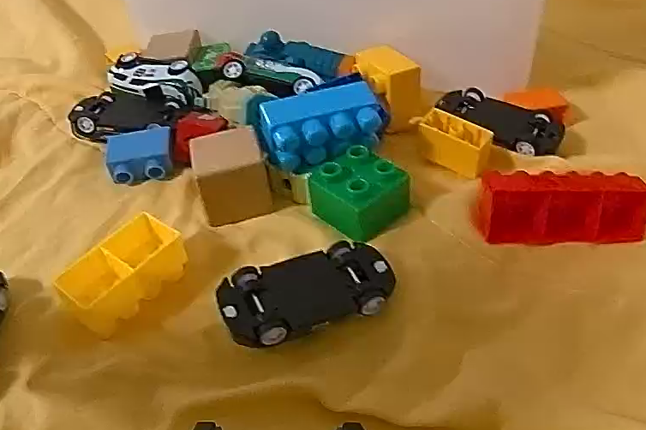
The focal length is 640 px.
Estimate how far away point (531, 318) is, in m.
0.224
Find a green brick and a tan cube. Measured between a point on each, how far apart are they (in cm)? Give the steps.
Green brick: pixel (360, 189), depth ≈ 25.4 cm
Tan cube: pixel (231, 176), depth ≈ 26.2 cm
Gap in the image plane ≈ 5.2 cm
Depth gap = 26.2 - 25.4 = 0.8 cm
Total distance = √(gap in the image plane² + depth gap²) = √(5.2² + 0.8²) = 5.3 cm
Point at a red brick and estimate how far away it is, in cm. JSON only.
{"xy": [565, 208], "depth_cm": 23.8}
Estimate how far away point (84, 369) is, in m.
0.230
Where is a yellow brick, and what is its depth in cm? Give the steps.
Position in the image: (122, 275)
Opposite edges: (72, 316), (179, 232)
Size in pixels = √((179 - 72)² + (316 - 232)²) = 136 px
Actual size ≈ 5.3 cm
Distance = focal length · actual size / size in pixels = 640 · 5.3 / 136 = 24.9 cm
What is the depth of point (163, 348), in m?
0.235
